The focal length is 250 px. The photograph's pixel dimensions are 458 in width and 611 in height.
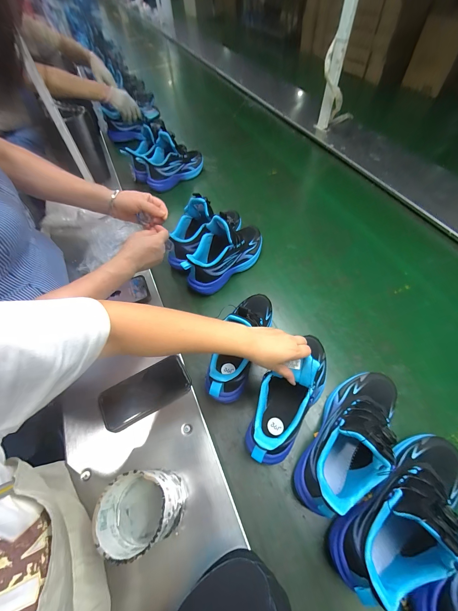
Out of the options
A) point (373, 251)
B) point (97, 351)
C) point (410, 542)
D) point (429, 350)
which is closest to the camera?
point (97, 351)

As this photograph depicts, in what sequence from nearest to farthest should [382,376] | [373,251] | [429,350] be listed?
[382,376] → [429,350] → [373,251]

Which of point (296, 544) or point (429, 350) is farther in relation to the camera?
point (429, 350)

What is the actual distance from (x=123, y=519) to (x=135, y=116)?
127.1 centimetres

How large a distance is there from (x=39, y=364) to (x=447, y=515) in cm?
44.9

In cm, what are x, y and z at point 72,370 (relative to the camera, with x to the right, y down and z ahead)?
(-15.4, 6.4, 24.4)

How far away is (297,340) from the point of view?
1.273 feet

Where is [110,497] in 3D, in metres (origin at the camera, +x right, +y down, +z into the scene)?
(-0.151, 0.243, 0.315)

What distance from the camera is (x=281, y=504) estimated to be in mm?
398

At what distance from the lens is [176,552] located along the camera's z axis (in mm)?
393

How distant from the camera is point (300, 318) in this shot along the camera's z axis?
0.581 m

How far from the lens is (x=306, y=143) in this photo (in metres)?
1.110

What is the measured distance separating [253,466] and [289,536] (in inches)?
4.12

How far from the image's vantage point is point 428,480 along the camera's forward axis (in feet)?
1.108

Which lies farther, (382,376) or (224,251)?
(224,251)

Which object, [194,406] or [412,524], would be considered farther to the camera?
[194,406]

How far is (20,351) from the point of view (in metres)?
0.198

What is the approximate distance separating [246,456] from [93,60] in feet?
5.435

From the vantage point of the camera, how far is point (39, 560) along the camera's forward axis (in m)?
0.173

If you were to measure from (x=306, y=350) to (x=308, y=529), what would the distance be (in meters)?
0.274

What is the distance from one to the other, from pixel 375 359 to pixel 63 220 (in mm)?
904

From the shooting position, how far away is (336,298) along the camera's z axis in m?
0.586

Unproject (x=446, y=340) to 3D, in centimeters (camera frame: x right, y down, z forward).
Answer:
(46.6, 7.6, 53.4)
